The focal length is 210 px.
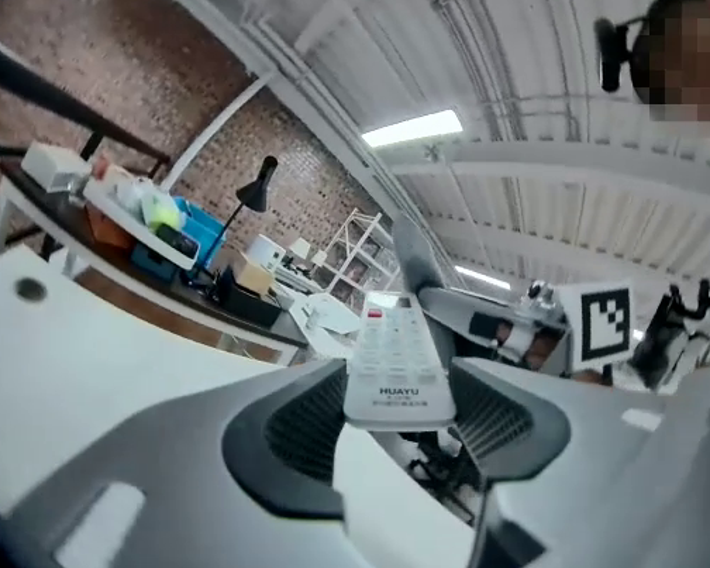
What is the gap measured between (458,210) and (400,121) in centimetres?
210.4

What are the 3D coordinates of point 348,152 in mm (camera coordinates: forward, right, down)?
(2719, -137, -1868)

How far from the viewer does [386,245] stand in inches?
134.02

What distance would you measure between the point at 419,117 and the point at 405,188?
2234 millimetres

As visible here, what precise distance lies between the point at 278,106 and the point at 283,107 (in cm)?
7.2

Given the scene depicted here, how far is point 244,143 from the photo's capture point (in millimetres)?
2061

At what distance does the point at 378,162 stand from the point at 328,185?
762 mm

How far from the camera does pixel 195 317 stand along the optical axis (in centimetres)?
58.7

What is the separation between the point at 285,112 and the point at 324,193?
119.2 centimetres

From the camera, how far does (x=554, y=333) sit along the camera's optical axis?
4.70 inches

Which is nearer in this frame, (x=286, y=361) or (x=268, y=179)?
(x=268, y=179)

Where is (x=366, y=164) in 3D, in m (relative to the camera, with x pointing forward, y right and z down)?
(2.932, 0.144, -1.823)

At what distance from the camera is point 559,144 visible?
41.24 inches

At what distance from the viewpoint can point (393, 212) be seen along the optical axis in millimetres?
3542

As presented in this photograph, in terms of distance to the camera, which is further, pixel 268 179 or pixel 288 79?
pixel 288 79

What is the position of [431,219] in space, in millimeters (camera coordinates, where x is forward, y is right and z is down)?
(3757, 1460, -1237)

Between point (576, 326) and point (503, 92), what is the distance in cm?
209.1

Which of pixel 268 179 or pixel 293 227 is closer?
pixel 268 179

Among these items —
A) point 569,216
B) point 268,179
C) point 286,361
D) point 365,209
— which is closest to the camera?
point 268,179

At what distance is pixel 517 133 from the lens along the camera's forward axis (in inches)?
50.87

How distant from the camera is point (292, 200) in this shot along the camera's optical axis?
264.0cm

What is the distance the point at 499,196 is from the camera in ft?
7.172

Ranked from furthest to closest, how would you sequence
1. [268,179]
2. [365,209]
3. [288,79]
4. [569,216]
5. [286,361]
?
[365,209]
[288,79]
[569,216]
[286,361]
[268,179]
